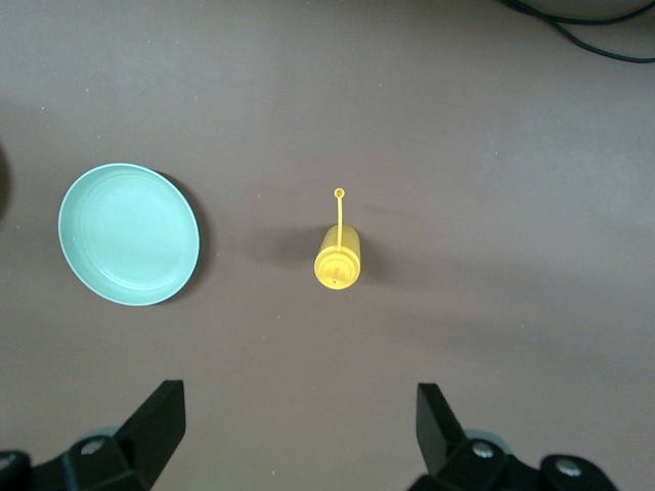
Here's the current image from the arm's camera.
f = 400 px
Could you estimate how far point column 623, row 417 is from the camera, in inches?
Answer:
Looks like 23 inches.
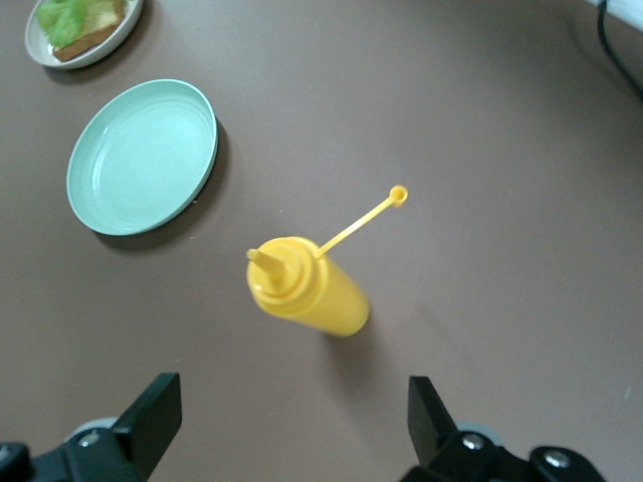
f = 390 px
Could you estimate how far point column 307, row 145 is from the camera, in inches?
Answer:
Looks like 16 inches.
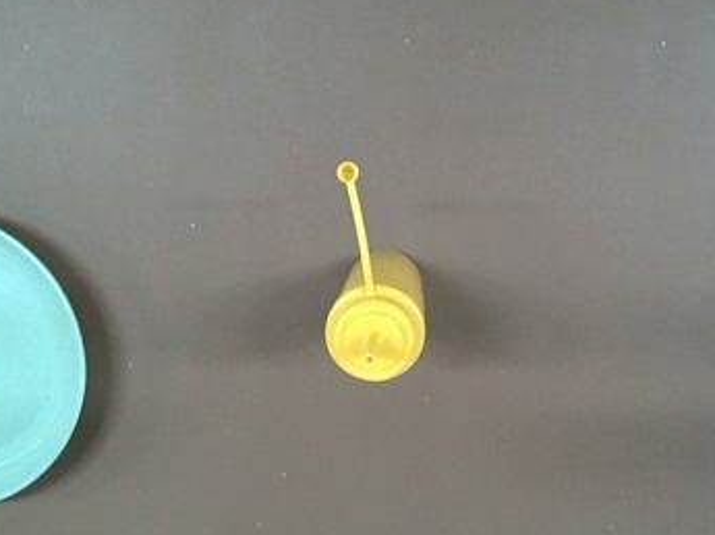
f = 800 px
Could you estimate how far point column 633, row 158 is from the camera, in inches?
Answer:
Looks like 20 inches.
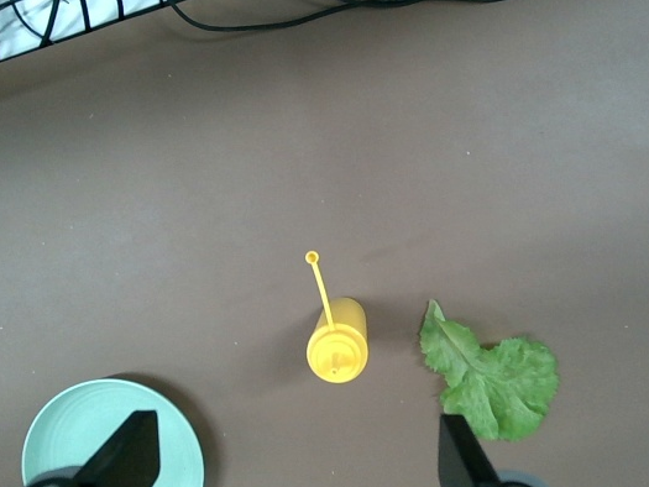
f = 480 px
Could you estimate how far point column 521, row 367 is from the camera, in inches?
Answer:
Looks like 19 inches.
